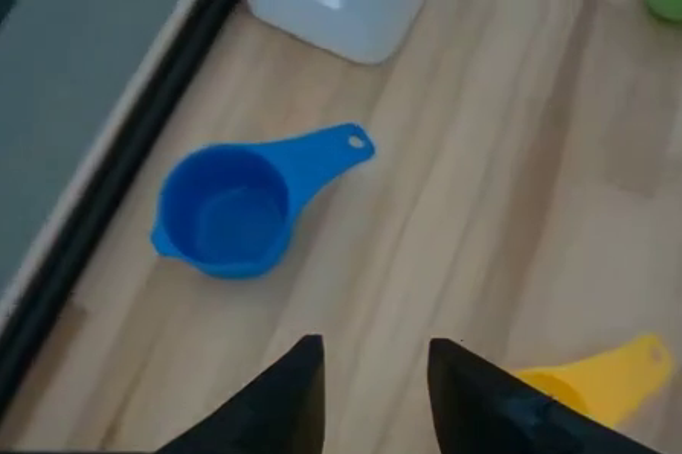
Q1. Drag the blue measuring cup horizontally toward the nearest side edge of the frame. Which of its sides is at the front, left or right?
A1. left

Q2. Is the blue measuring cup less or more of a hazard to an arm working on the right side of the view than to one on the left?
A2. less

